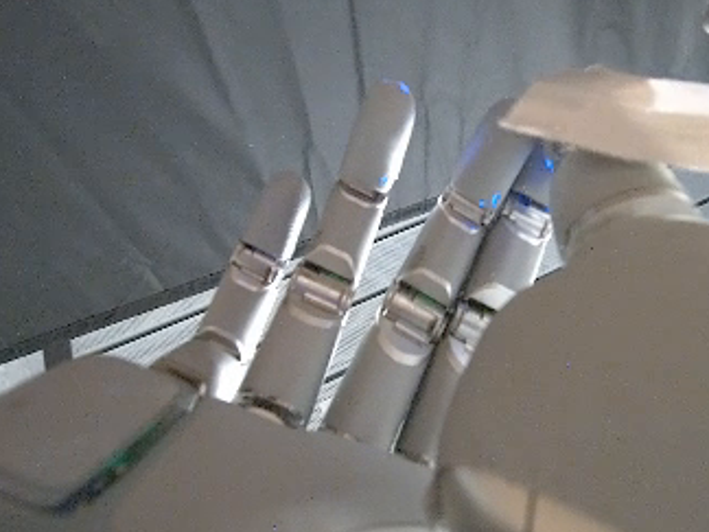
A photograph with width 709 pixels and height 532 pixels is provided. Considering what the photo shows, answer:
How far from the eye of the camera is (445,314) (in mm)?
114

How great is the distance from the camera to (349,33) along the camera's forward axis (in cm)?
61.0

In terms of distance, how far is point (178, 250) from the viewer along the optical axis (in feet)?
2.48

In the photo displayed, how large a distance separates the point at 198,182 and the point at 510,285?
624 mm

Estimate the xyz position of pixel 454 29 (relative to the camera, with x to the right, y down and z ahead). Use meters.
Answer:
(0.134, -0.283, 0.661)

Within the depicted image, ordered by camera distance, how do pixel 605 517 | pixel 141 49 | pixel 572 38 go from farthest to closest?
pixel 572 38, pixel 141 49, pixel 605 517

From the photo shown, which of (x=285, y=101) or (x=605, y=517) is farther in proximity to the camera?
(x=285, y=101)

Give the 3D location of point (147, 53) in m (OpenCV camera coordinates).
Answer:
(-0.211, -0.200, 0.545)

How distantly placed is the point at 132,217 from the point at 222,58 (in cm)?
23.9

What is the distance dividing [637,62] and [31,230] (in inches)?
37.78

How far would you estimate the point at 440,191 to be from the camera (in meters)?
0.88

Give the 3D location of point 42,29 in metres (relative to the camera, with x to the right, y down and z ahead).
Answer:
(-0.286, -0.199, 0.498)

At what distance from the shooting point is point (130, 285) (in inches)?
30.17

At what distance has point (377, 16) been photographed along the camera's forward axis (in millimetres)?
608

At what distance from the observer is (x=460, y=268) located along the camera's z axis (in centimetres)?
11.7

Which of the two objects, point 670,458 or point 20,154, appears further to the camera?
point 20,154

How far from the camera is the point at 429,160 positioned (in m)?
0.82

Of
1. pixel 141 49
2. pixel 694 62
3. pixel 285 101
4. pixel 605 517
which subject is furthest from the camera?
pixel 694 62

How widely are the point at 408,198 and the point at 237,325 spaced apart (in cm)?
76.0

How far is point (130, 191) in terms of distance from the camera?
653mm

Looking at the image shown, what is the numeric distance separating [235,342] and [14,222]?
0.64m

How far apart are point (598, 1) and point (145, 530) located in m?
0.86

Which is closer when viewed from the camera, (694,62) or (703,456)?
(703,456)
